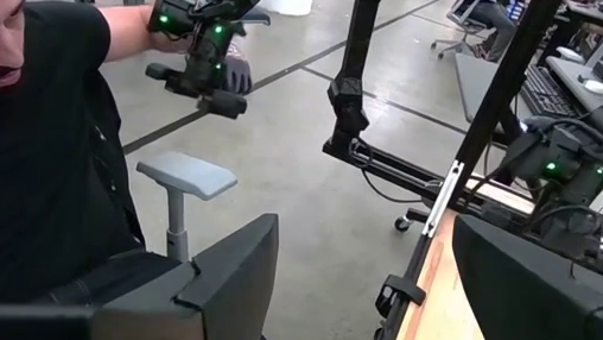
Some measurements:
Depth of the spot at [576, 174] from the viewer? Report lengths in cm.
48.8

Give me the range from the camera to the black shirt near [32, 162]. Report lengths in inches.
20.8

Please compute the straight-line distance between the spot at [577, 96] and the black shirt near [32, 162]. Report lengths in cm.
134.7

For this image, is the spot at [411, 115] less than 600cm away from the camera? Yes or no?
yes

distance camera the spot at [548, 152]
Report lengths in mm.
480

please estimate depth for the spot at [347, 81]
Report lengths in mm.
754

